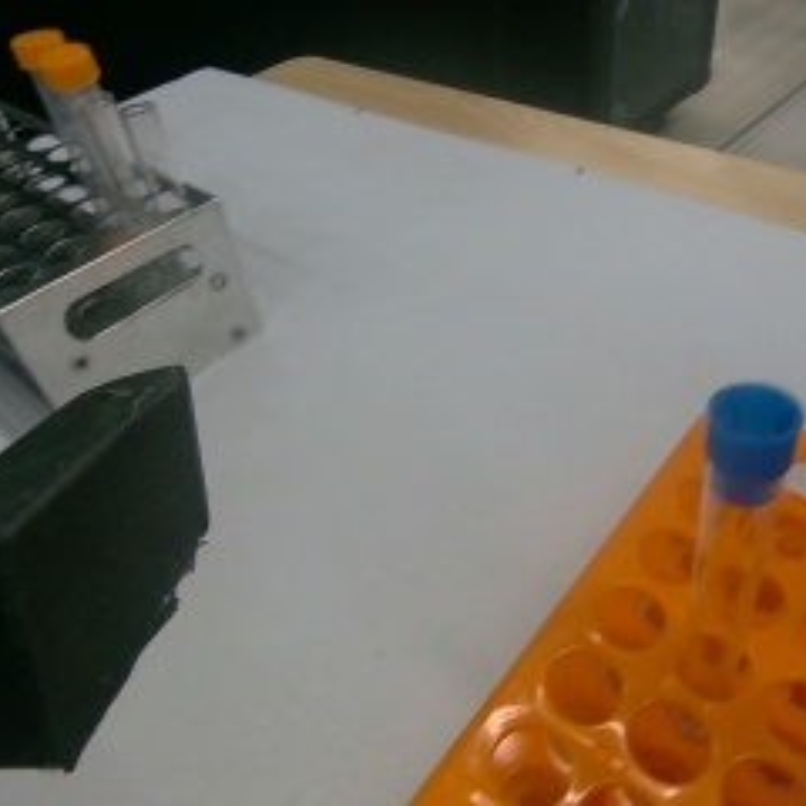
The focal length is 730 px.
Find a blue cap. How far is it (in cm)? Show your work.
Location: (753, 411)
Edge pixels: (748, 505), (758, 385)
Size in the image = sqrt((758 - 748)**2 + (505 - 385)**2) = 120 px
Actual size ~ 2.2 cm
Depth = focal length * actual size / size in the image = 730 * 2.2 / 120 = 13.4 cm
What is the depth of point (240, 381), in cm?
34.0
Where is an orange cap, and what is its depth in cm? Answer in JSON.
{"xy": [38, 41], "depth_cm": 31.0}
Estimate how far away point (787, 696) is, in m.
0.169
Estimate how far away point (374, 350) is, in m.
0.348
